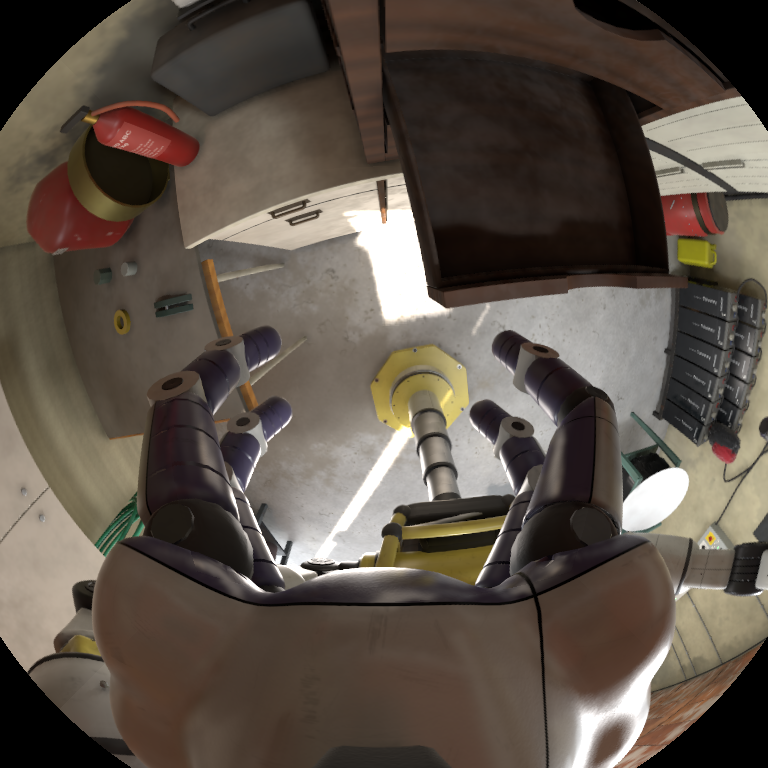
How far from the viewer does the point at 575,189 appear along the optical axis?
11.73 inches

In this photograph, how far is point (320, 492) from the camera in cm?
199.7

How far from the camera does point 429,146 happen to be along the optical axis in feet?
0.960

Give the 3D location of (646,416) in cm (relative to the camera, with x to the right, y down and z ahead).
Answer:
(240.4, 29.8, 171.5)

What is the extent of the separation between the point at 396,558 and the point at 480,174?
2.498ft

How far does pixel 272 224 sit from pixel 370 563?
0.973 meters

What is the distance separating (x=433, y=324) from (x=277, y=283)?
35.56 inches

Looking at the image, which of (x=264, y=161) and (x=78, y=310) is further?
(x=78, y=310)

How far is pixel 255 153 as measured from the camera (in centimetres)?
44.6

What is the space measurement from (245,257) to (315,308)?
53.1cm

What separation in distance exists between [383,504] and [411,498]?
8.93 inches

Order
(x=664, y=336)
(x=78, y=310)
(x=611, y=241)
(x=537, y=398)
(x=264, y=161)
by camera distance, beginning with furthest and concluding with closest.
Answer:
(x=664, y=336) → (x=78, y=310) → (x=264, y=161) → (x=611, y=241) → (x=537, y=398)

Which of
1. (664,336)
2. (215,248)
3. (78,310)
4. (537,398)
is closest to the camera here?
(537,398)

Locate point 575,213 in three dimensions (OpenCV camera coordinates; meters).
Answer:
(0.313, -0.279, 0.315)

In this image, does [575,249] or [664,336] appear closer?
[575,249]

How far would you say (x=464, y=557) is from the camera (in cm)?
53.2

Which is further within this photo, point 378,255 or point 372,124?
point 378,255

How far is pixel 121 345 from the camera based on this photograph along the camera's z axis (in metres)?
0.696

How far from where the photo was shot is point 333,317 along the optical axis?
148.0 centimetres

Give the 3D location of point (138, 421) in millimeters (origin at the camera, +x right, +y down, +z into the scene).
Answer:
(-1019, 156, 824)

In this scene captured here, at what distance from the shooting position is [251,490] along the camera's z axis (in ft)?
6.667

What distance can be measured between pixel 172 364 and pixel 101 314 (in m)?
0.453

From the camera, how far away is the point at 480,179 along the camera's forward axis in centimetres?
31.0
